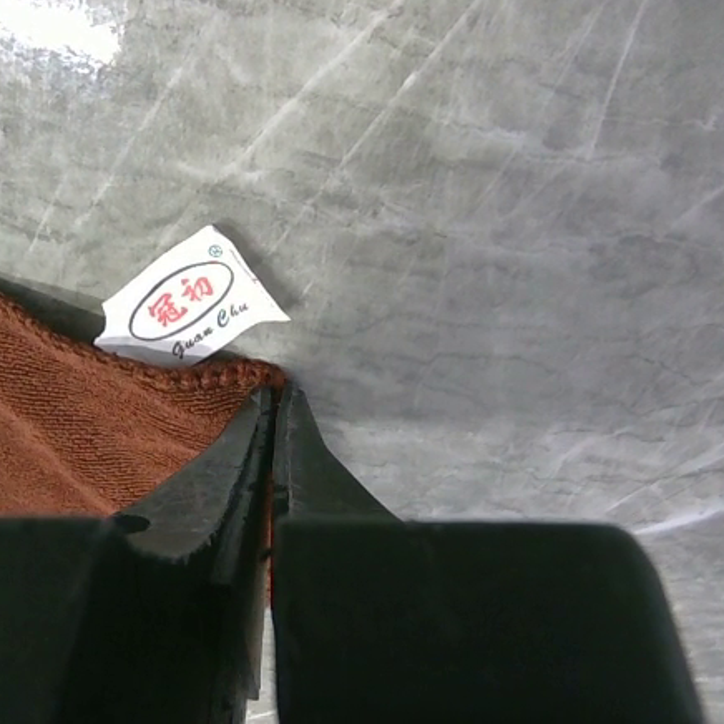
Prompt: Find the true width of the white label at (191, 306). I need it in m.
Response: Approximately 0.024 m.

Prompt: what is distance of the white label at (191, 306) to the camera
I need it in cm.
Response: The depth is 13.4 cm.

